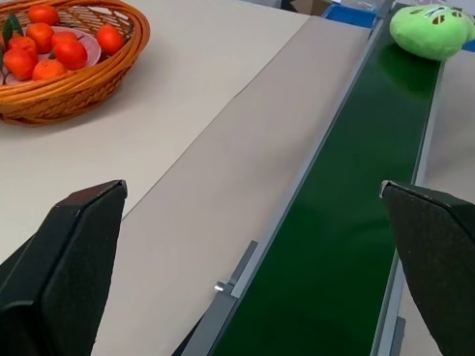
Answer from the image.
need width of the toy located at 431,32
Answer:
6.5 centimeters
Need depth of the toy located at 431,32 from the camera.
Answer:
45.5 centimeters
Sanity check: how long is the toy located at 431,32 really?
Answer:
9.2 centimeters
